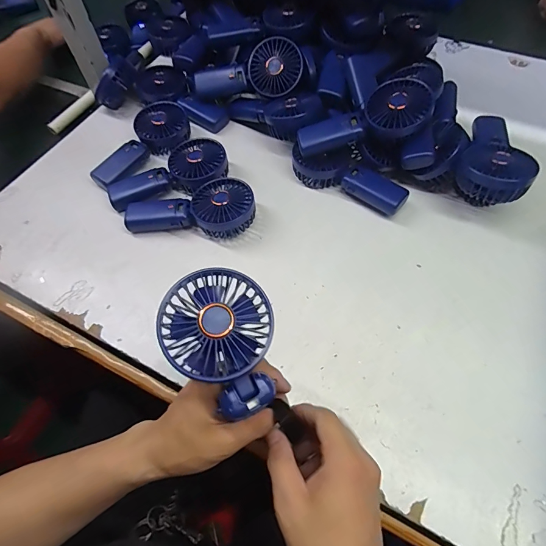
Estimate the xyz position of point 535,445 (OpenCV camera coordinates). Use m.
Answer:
(0.270, 0.177, 0.380)

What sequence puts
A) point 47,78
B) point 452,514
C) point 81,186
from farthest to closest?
point 47,78 > point 81,186 > point 452,514

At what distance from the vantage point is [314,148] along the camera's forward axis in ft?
1.738

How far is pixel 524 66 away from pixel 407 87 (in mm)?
431

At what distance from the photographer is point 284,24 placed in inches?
24.07

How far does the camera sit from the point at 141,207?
0.526 m

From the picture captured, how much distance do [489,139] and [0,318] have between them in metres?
1.046

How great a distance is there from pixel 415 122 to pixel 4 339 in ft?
3.265

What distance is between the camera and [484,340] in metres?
0.442

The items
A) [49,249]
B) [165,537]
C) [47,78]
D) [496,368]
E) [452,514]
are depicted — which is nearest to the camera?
[452,514]

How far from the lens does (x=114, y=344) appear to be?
17.69 inches

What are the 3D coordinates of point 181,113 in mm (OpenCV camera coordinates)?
(-155, -271, 624)

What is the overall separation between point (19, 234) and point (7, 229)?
0.078 feet

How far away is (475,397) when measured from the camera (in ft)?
1.329

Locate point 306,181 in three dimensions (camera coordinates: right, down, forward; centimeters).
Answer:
(5.2, -14.3, 57.3)

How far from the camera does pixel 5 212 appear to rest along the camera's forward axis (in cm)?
57.2

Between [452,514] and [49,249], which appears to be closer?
[452,514]

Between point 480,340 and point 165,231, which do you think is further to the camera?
point 165,231

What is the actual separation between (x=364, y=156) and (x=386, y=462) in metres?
0.400

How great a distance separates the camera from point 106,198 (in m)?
0.566

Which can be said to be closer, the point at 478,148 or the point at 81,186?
the point at 478,148

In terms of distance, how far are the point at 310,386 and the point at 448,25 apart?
47.49 inches

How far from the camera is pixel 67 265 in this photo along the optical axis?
20.21 inches
